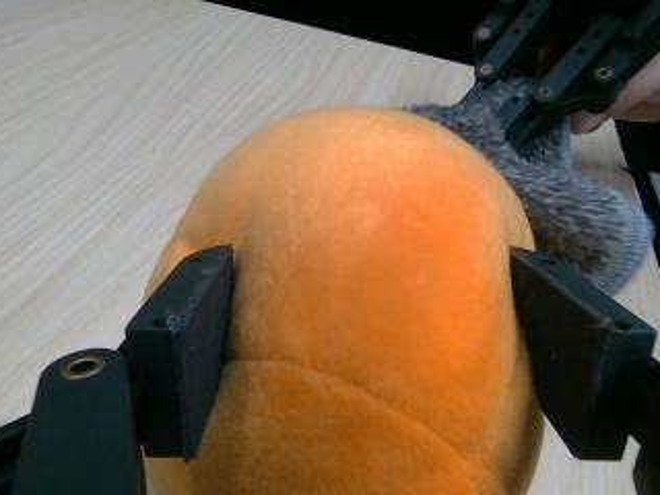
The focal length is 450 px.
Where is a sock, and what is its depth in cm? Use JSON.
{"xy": [576, 207], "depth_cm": 15.7}
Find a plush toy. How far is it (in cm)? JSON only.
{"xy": [364, 248], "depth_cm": 8.2}
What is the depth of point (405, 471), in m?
0.07
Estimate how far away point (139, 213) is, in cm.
23.8
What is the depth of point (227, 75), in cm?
36.0
